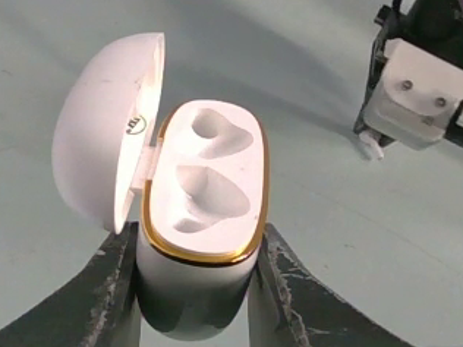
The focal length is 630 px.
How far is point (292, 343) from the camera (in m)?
0.08
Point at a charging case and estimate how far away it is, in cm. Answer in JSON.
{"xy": [197, 170], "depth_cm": 12.1}
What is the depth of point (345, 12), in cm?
59.4
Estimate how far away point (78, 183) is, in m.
0.11
